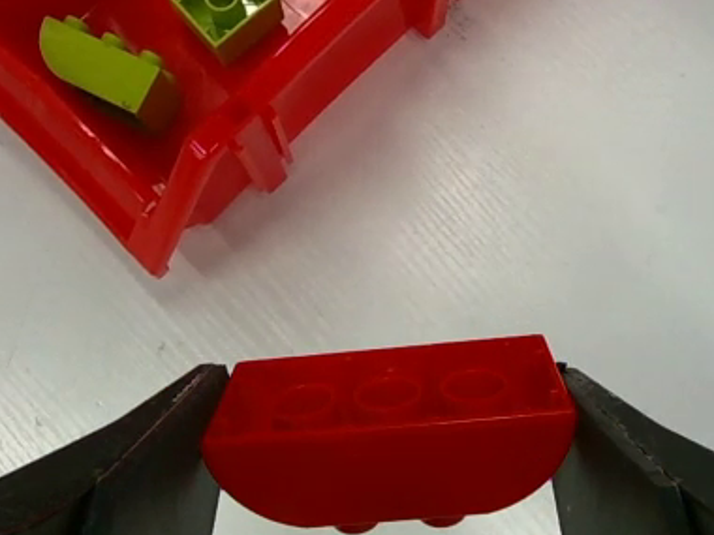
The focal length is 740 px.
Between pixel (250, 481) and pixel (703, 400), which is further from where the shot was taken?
Pixel (703, 400)
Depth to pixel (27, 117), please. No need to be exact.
26 centimetres
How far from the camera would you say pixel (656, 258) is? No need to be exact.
28 centimetres
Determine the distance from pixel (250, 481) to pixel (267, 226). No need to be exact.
17 centimetres
